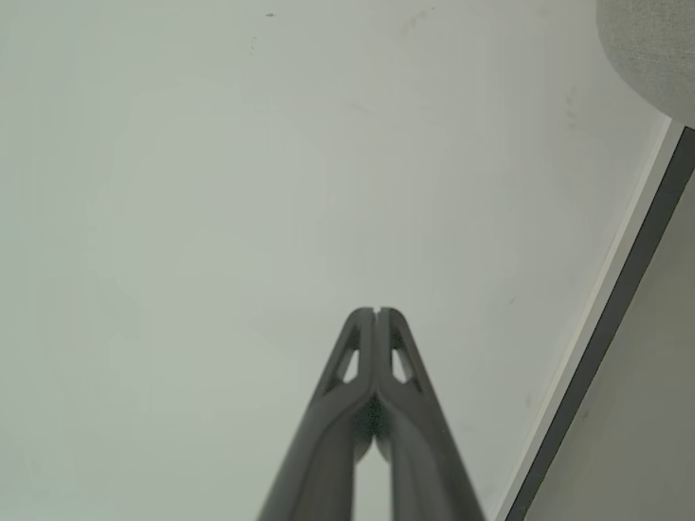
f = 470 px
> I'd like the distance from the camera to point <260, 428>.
Around 83.2 cm
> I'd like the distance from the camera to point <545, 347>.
Around 75.2 cm
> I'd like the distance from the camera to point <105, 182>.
Around 63.7 cm
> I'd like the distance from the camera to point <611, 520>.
Around 68.2 cm
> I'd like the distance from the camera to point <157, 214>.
Around 65.7 cm
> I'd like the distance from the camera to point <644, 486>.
Around 62.7 cm
